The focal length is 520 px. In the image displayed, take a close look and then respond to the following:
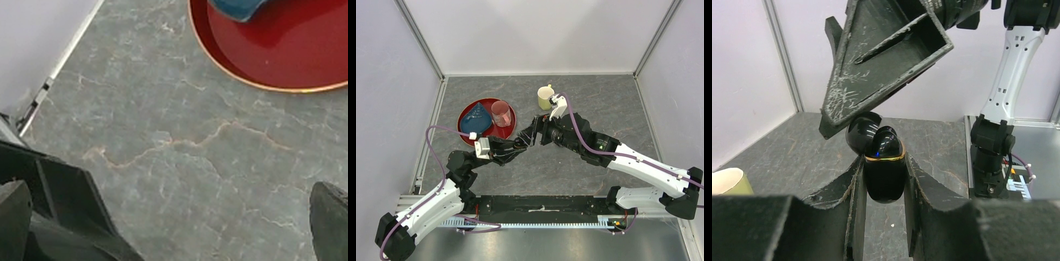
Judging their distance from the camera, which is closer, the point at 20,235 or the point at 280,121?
the point at 20,235

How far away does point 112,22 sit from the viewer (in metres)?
0.671

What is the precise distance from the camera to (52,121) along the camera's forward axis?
67.9 centimetres

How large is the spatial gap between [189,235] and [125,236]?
0.265 feet

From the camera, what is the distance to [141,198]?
55.4 centimetres

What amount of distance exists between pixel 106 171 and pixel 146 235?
3.86 inches

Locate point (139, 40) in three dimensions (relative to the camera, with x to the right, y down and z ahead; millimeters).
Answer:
(-43, -110, 632)

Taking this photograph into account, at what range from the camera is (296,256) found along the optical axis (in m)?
0.440

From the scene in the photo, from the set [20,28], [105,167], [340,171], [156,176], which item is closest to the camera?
[340,171]

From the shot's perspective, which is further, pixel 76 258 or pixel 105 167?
pixel 105 167

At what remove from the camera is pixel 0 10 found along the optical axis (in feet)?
2.277

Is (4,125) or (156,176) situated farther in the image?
(4,125)

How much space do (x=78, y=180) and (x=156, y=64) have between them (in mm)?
386

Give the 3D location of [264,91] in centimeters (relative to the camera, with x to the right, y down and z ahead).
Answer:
(8.9, -3.8, 50.7)

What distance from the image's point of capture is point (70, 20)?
768 mm

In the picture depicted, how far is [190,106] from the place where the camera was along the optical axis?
55.5 cm

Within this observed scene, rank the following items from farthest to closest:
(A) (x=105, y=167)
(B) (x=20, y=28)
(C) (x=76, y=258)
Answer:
(B) (x=20, y=28)
(A) (x=105, y=167)
(C) (x=76, y=258)

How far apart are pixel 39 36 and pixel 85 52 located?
0.347 feet

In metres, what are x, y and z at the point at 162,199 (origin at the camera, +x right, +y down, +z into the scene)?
(-0.012, 0.071, 0.538)

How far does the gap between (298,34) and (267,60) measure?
3.8cm

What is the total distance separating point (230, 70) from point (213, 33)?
0.072 meters

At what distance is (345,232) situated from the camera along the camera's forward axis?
0.117 m

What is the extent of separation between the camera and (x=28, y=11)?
2.361ft
